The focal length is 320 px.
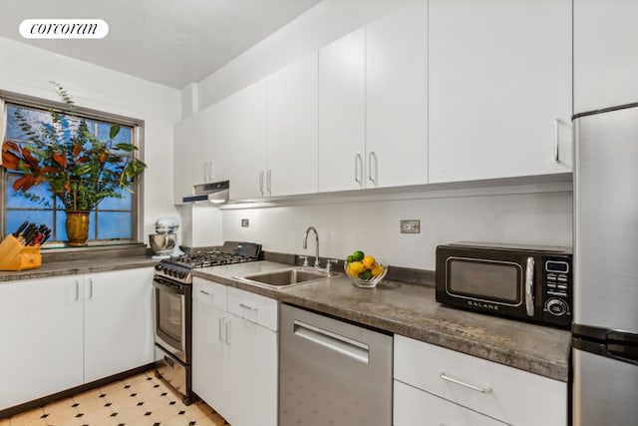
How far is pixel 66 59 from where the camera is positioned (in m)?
2.67

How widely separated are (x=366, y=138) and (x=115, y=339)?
2414 mm

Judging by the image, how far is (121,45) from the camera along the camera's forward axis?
2.51 meters

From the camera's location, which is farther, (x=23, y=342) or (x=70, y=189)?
(x=70, y=189)

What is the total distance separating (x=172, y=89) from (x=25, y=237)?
192cm

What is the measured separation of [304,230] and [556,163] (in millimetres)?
1617

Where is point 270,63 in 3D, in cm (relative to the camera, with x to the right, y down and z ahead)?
(-38, -119, 252)

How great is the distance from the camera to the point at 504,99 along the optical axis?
1141 millimetres

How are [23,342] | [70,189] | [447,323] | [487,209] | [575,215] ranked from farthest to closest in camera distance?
[70,189] → [23,342] → [487,209] → [447,323] → [575,215]

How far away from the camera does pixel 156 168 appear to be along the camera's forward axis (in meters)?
3.17

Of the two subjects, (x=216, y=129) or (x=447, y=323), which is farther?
(x=216, y=129)

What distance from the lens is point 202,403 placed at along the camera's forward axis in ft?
7.25

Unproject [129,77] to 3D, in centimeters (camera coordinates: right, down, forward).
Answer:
(-181, -129, 302)

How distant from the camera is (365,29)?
62.2 inches

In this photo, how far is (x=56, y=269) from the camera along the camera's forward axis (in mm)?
2195

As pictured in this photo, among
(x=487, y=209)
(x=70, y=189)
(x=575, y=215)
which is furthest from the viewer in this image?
(x=70, y=189)

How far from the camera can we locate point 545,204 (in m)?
1.34

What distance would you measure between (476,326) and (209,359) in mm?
1661

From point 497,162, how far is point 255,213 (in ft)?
6.62

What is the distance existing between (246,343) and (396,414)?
93 cm

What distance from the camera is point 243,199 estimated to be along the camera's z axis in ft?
7.57

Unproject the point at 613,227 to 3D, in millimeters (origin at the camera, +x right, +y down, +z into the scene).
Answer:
(690, 35, 743)

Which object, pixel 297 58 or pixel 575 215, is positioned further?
pixel 297 58
